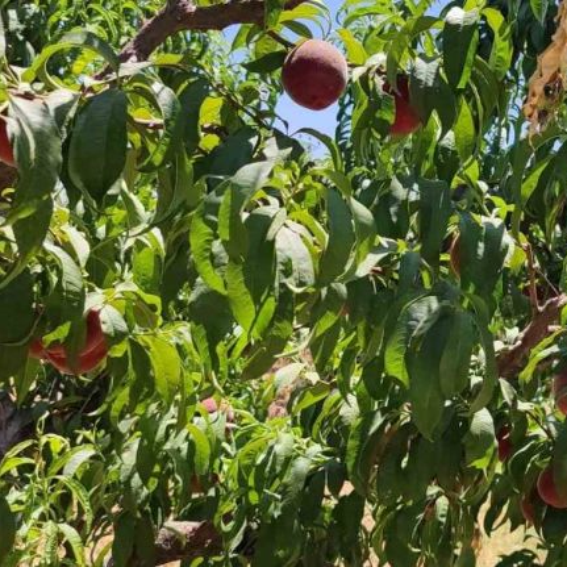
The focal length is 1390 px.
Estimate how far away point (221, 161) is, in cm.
121.0
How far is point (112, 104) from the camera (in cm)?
108.8
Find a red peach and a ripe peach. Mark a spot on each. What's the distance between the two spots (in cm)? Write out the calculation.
Red peach: at (315, 74), depth ≈ 135.8 cm
Ripe peach: at (86, 353), depth ≈ 139.3 cm
Offset across the image ≈ 35.9 cm
Depth offset = 139.3 - 135.8 = 3.5 cm
Straight-line distance = sqrt(offset across the image^2 + depth offset^2) = sqrt(35.9^2 + 3.5^2) = 36.1 cm
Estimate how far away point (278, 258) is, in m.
1.131
